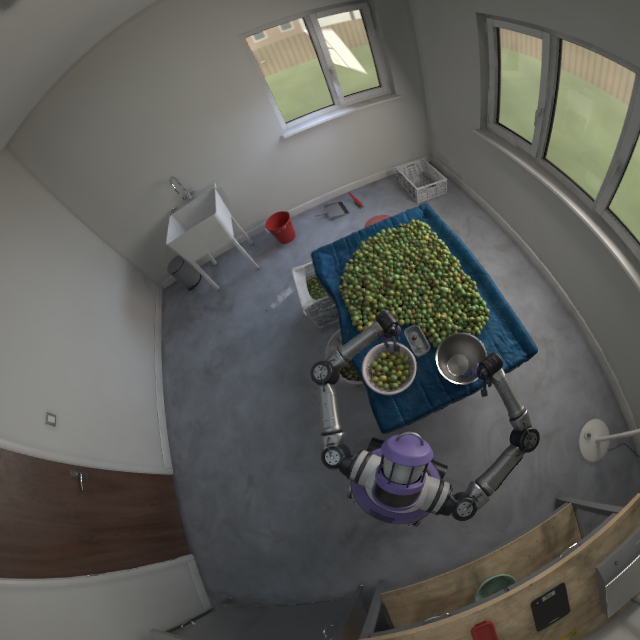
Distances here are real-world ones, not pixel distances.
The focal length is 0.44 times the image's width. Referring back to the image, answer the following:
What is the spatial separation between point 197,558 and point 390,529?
1.703 m

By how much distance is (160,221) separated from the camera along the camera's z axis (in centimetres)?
253.5

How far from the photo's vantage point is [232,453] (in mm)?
2067

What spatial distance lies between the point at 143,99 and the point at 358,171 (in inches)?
91.21

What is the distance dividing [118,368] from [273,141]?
8.372 feet

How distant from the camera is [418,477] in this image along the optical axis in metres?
0.657

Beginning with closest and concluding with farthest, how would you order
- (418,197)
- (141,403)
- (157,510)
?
(157,510) < (141,403) < (418,197)

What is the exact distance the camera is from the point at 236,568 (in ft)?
5.202

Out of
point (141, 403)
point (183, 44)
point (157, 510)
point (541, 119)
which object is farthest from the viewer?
point (141, 403)

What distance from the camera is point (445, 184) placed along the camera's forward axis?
2500 mm

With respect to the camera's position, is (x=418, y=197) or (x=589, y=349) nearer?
(x=589, y=349)

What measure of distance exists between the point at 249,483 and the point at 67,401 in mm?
1546

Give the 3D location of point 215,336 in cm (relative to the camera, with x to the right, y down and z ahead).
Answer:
(-103.1, 16.3, 265.1)

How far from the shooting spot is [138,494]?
162.8 centimetres

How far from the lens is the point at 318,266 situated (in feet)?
5.956

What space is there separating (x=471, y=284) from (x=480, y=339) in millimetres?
321

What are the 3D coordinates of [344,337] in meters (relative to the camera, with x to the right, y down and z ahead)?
(0.139, 0.099, 1.589)

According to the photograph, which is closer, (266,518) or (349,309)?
(349,309)

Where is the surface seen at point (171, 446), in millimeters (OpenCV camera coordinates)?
(-1418, 1208, 2251)

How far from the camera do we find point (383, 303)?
1.547m

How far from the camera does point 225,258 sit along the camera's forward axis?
123.15 inches

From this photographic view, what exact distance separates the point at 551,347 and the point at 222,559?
3143 mm

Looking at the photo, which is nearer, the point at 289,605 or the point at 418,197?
the point at 289,605
